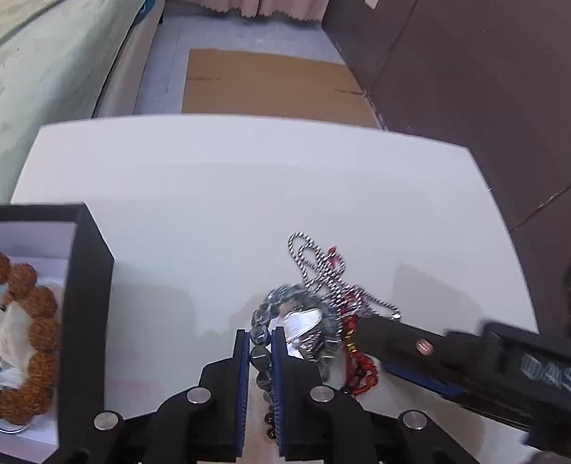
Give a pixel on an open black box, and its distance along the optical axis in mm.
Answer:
(92, 296), 123 mm

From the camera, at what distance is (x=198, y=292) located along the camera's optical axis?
0.165 meters

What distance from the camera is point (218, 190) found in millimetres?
200

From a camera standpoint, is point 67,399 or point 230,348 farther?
point 230,348

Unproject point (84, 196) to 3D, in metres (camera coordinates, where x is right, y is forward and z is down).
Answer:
(-0.135, 0.173, -0.027)

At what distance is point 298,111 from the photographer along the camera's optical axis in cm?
97.5

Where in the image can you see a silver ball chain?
(310, 261)

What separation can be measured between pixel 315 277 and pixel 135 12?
766 mm

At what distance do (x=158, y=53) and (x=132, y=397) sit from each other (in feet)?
4.202

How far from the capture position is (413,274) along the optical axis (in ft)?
0.677

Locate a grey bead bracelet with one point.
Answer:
[275,310]

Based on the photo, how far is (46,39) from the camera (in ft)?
0.891

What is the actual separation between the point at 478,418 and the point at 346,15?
4.966 feet

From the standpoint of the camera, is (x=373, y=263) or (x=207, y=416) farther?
(x=373, y=263)

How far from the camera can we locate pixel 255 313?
0.154 m

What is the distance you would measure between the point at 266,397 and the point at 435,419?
0.119 m

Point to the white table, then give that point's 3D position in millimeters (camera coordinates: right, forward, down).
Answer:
(236, 197), at (-33, 201, -23)

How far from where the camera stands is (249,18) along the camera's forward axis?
4.278 ft

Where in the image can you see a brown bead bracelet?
(40,303)

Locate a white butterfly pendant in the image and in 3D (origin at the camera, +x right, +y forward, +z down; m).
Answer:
(303, 323), at (0.009, 0.139, 0.043)

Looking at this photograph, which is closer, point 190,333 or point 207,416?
point 207,416

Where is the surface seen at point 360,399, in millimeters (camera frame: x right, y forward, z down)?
(46, 156, 97)

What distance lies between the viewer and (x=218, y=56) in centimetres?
106.0
